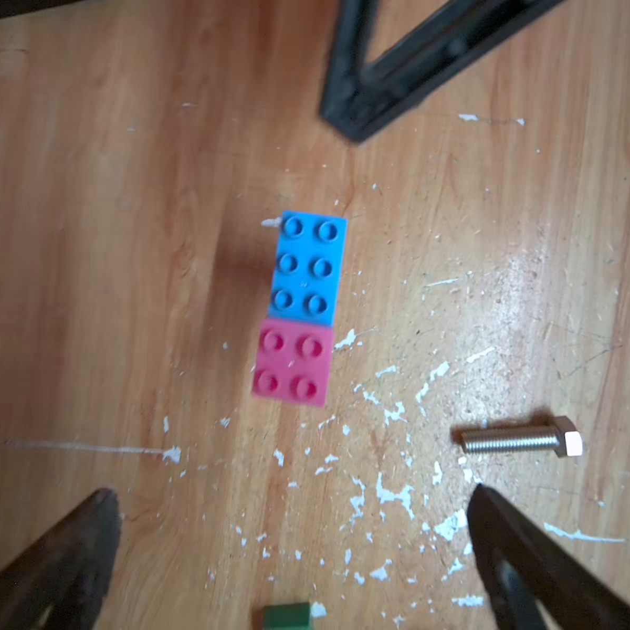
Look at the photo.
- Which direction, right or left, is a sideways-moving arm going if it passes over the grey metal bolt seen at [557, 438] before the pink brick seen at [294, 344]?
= left
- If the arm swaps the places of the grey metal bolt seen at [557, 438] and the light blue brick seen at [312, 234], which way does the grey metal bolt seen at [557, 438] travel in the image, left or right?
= left
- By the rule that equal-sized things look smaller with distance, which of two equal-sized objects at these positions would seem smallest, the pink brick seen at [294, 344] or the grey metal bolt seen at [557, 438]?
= the grey metal bolt
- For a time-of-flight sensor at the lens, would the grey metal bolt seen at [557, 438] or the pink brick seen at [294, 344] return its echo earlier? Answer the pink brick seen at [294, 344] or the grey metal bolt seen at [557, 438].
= the pink brick
